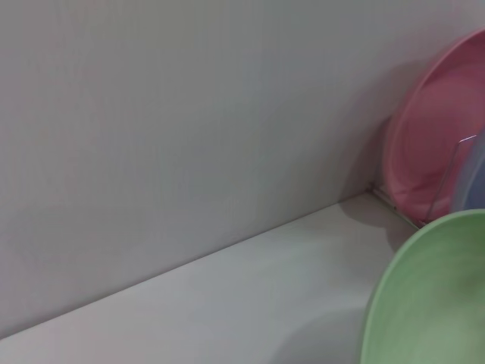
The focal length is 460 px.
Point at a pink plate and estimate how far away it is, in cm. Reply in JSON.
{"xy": [436, 144], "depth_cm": 47.0}
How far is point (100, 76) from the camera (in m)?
0.299
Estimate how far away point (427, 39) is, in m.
0.441
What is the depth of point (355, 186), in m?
0.531
